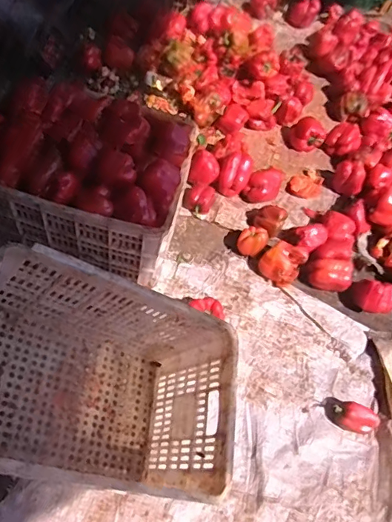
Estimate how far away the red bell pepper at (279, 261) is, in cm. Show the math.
Endpoints: (297, 247), (272, 284)
Physical size ≈ 12.9 cm
Size in the image = √((297 - 272)² + (284 - 247)²) = 45 px
Focal length ≈ 450 px
Depth = focal length · physical size / size in the image = 450 · 12.9 / 45 = 129.0 cm
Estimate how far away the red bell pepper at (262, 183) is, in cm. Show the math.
Endpoints: (240, 197), (284, 174)
Physical size ≈ 15.4 cm
Size in the image = √((284 - 240)² + (197 - 174)²) = 50 px
Depth = focal length · physical size / size in the image = 450 · 15.4 / 50 = 138.6 cm
